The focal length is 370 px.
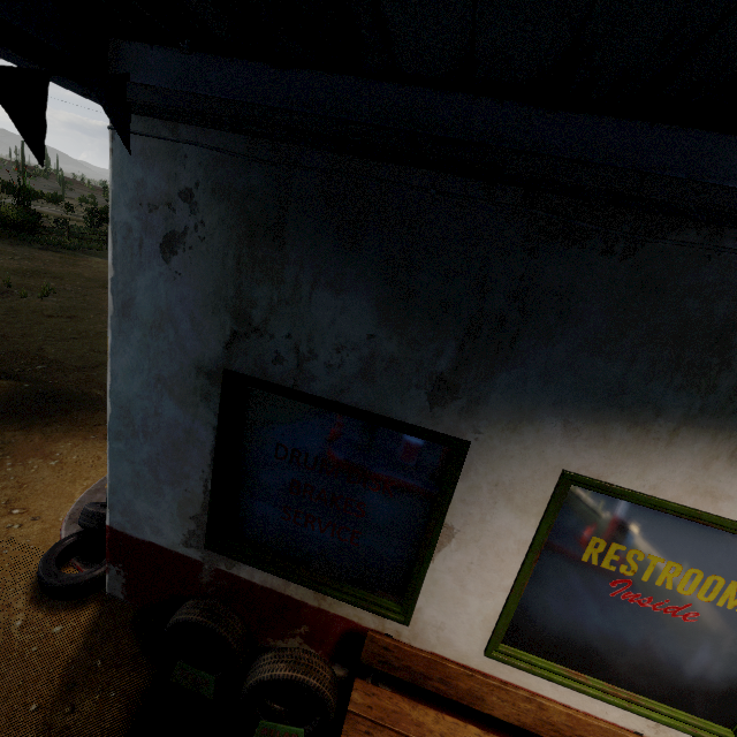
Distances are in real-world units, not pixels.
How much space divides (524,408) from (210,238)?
2239 mm

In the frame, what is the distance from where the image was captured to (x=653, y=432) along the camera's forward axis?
2.08m

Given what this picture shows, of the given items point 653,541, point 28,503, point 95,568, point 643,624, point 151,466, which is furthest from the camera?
point 28,503

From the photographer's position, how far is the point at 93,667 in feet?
9.70

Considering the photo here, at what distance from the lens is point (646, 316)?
1948 millimetres

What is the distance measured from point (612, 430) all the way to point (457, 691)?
216cm

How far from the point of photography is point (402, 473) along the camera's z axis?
2555 millimetres

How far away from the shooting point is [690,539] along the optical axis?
2.24 meters

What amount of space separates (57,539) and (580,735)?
16.4 ft

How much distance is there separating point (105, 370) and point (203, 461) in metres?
6.61

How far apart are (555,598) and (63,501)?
17.2ft

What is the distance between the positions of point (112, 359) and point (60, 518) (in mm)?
2688

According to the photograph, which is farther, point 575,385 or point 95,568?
point 95,568

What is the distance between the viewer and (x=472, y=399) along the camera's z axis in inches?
89.0

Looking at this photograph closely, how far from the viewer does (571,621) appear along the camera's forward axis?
2549mm

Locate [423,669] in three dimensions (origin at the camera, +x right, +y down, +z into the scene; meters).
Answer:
(0.39, 2.17, 2.66)

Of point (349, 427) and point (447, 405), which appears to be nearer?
point (447, 405)

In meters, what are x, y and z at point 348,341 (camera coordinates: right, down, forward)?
(-0.13, -0.17, 2.35)

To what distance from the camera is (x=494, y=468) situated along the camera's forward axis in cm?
234

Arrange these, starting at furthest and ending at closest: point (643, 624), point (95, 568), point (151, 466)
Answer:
1. point (95, 568)
2. point (151, 466)
3. point (643, 624)

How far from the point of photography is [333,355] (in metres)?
2.39

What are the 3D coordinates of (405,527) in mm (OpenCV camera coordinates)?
(270, 1149, 2654)
